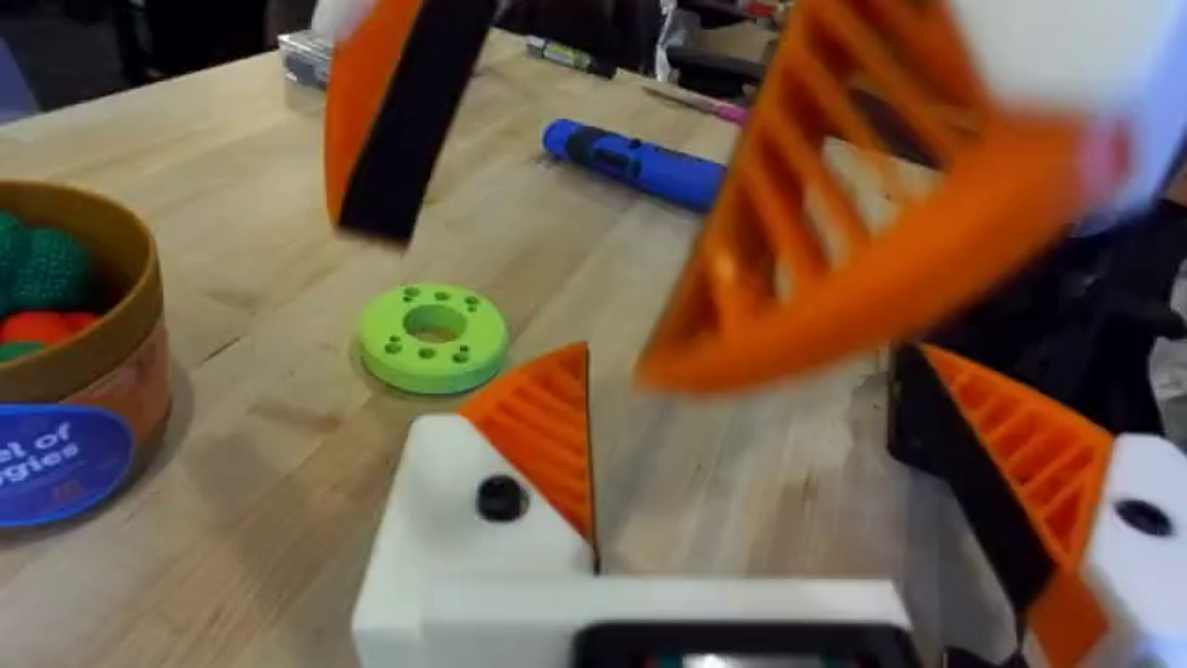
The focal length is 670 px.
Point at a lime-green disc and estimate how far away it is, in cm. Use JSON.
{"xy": [431, 325], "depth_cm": 42.6}
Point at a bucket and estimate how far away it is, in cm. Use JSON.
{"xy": [84, 390], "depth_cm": 25.1}
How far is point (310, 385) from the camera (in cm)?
37.7
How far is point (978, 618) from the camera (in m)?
0.343
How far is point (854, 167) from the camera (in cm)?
81.8
